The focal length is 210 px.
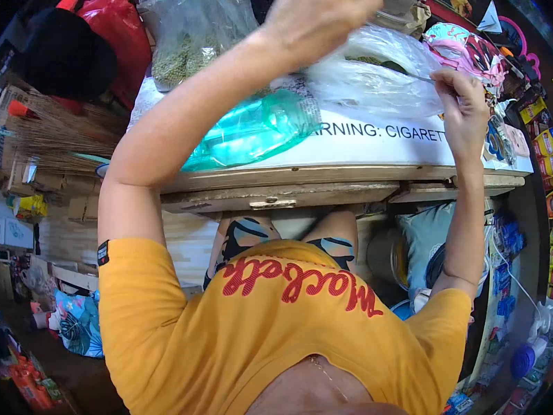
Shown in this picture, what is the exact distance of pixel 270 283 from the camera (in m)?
0.242

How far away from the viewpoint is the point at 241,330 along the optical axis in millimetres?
173

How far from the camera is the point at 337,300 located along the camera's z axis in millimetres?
247

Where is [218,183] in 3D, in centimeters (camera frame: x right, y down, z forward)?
(-8.9, -3.8, 32.0)

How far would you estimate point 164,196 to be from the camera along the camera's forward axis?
35.8 centimetres

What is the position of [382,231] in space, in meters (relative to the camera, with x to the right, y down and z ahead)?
(0.542, 0.126, 0.986)

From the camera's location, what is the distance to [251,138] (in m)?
0.267

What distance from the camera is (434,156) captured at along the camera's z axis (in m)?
0.262

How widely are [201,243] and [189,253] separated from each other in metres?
0.089

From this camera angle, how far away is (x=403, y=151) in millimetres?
267

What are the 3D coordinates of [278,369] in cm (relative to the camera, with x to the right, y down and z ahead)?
(0.2, 13.8, 14.2)

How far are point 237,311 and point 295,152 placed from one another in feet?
0.669

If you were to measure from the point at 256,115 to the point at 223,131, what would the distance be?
0.163 feet

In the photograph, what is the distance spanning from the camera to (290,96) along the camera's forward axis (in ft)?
0.935

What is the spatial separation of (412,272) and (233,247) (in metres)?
0.540

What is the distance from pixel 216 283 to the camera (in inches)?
9.44

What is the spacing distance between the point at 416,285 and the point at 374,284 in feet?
1.520

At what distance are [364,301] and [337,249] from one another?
33.2 centimetres
